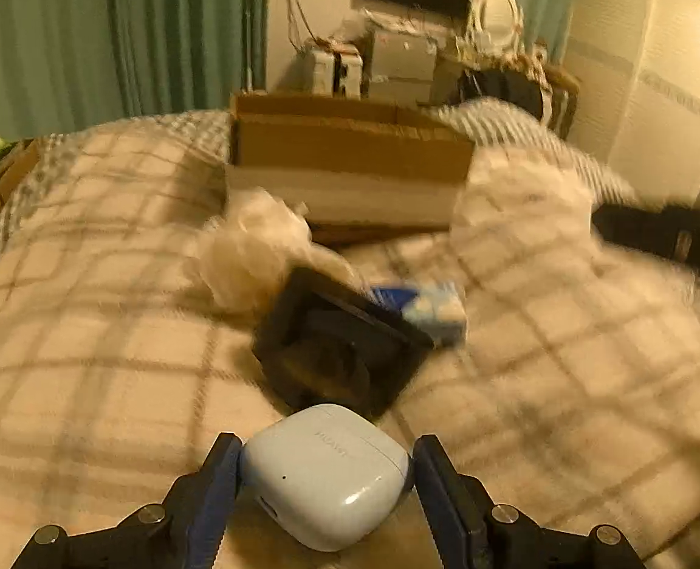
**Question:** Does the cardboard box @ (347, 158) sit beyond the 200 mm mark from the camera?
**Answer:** yes

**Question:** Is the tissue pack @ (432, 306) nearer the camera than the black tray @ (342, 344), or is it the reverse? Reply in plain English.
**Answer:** From the camera's viewpoint, the closer of the tissue pack @ (432, 306) and the black tray @ (342, 344) is the black tray.

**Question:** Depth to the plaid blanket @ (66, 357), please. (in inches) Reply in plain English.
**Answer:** In camera coordinates, the plaid blanket @ (66, 357) has a depth of 5.2 in.

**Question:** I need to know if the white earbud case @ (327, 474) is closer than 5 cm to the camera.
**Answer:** no

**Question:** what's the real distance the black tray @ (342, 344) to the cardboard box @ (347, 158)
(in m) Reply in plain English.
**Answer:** The Euclidean distance from the black tray @ (342, 344) to the cardboard box @ (347, 158) measures 0.187 m.

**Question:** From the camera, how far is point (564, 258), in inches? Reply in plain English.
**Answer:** The camera sees point (564, 258) at a depth of 10.1 in.

